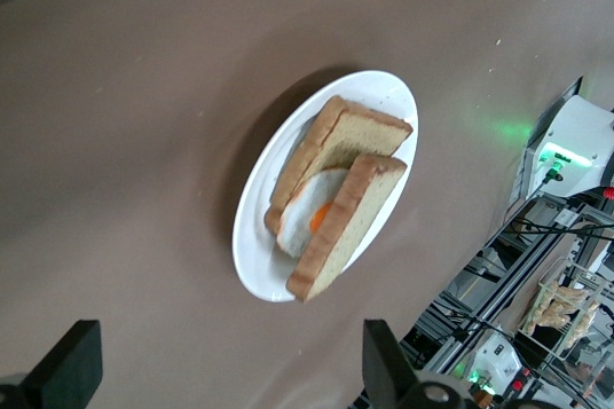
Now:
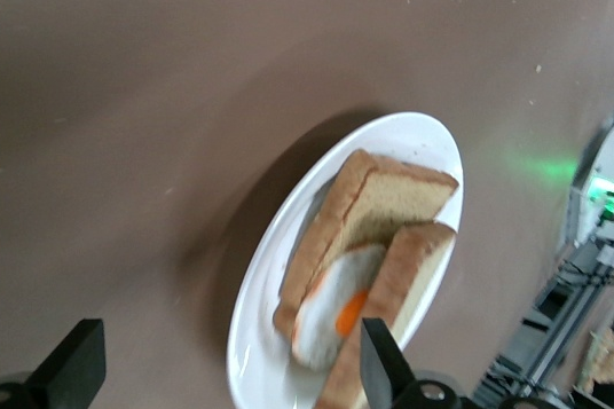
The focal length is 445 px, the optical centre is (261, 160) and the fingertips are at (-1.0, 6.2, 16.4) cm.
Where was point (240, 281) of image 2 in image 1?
[242, 187]
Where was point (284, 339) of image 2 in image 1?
[272, 233]
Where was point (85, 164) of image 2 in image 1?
[149, 89]
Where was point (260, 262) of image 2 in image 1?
[258, 174]
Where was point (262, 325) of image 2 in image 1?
[257, 222]
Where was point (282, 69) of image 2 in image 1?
[285, 32]
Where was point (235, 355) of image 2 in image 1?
[237, 242]
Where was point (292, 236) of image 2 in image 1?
[283, 157]
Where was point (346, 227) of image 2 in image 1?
[323, 152]
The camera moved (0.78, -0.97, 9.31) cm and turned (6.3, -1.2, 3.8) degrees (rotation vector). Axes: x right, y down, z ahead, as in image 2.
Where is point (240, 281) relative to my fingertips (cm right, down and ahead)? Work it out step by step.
Match in image 1: (242, 187)
Lens distortion: small
Corrected for the turn = (242, 187) rotated by (-6.3, 1.2, -3.8) degrees = (255, 237)
Disparity in y = 237 - 281 = -44 px
Pixels from centre = 237 - 160 = 77 px
Depth = (focal length * move down - pixels from centre * move ahead) / disparity = (445 * (-0.97) - 77 * 9.31) / (-44) = (-431.65 - 716.87) / (-44) = -1148.52 / (-44) = 26.1 cm
Right of the camera = (x - centre x) * depth / focal length = (240 - 261) * 26.1 / 445 = -1.2 cm
Down from the camera = (y - centre y) * depth / focal length = (281 - 160) * 26.1 / 445 = 7.1 cm
Offset = (right, down, depth) - fingertips = (-1.2, 7.1, 26.1) - (-1.0, 6.2, 16.4) = (-0.2, 0.9, 9.7) cm
Is that point where the fingertips would close? no
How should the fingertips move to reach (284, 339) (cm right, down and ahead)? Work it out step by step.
Match in image 1: (272, 233)
Lens distortion: small
Corrected for the turn = (272, 233) rotated by (-6.3, 1.2, -3.8) degrees = (288, 283)
Disparity in y = 283 - 339 = -56 px
Pixels from centre = 283 - 160 = 123 px
Depth = (focal length * move down - pixels from centre * move ahead) / disparity = (445 * (-0.97) - 123 * 9.31) / (-56) = (-431.65 - 1145.13) / (-56) = -1576.78 / (-56) = 28.2 cm
Right of the camera = (x - centre x) * depth / focal length = (284 - 261) * 28.2 / 445 = 1.5 cm
Down from the camera = (y - centre y) * depth / focal length = (339 - 160) * 28.2 / 445 = 11.3 cm
Offset = (right, down, depth) - fingertips = (1.5, 11.3, 28.2) - (-1.0, 6.2, 16.4) = (2.5, 5.1, 11.8) cm
Is that point where the fingertips would close? no
